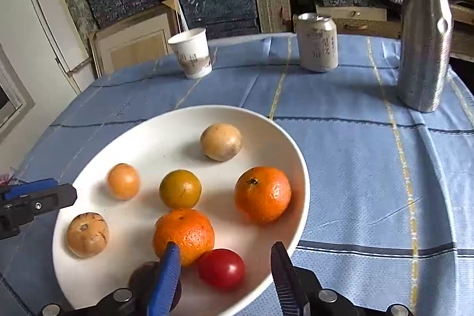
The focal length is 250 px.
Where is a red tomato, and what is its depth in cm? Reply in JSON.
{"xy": [221, 269], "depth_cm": 15.5}
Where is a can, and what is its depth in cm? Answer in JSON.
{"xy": [317, 42], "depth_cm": 31.2}
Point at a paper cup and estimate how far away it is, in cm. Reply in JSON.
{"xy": [192, 53], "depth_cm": 39.9}
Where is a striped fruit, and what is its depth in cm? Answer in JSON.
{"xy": [87, 235], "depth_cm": 19.8}
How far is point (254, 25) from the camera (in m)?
1.081
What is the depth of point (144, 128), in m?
0.299
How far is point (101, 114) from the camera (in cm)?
45.3
